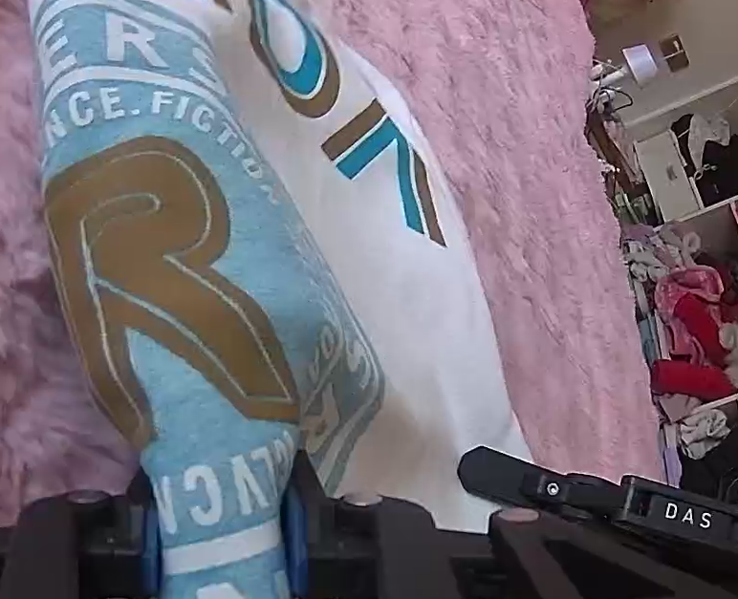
<question>Find the depth of pixel (641, 304). (Unit: feet)</question>
<answer>8.0 feet</answer>
<question>Please tell me the depth of pixel (176, 407) as seen from the camera. (Unit: feet)</question>
<answer>0.4 feet</answer>
<question>Say the depth of pixel (675, 156). (Unit: feet)</question>
<answer>9.0 feet</answer>
<question>how far away is pixel (683, 247) from the camera in this shot
(Unit: feet)</question>
<answer>8.4 feet</answer>
<question>Is the distance from the camera to pixel (633, 282) smaller than the distance from the camera to pixel (39, 475)?</question>
<answer>no</answer>
<question>Give me the depth of pixel (209, 113). (Unit: feet)</question>
<answer>0.5 feet</answer>
